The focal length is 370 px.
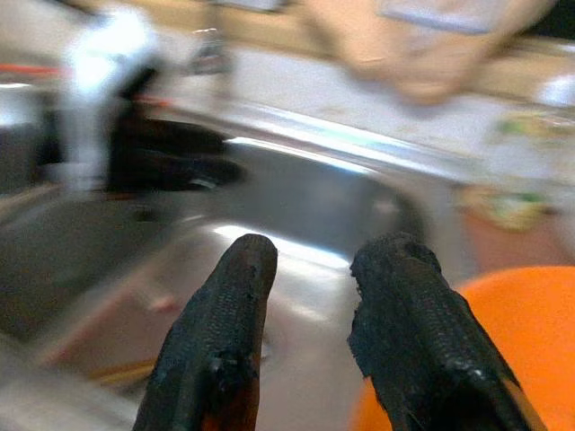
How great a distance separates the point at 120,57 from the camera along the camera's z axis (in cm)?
17.5

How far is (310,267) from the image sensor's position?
0.502 metres

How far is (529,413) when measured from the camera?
0.053 metres

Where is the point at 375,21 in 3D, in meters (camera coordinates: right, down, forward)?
(0.114, -0.242, 0.452)

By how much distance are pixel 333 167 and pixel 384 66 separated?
0.147 meters

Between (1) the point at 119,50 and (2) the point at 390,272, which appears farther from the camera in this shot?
(1) the point at 119,50

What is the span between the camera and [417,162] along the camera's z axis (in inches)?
18.95

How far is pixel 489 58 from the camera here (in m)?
0.441

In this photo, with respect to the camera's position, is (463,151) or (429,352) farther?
(463,151)

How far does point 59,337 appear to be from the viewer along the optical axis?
1.173 feet

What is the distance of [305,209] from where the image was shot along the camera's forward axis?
0.497 meters

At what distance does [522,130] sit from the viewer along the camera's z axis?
357mm

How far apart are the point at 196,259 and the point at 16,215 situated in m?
0.229

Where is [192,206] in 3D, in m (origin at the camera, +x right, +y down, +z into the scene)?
(-0.131, -0.010, 0.507)

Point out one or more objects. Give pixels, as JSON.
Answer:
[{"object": "orange plate", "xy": [503, 324]}]

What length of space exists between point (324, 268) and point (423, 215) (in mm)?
164

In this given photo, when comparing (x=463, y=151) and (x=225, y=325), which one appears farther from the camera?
(x=463, y=151)

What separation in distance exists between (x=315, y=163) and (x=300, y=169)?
0.073 ft
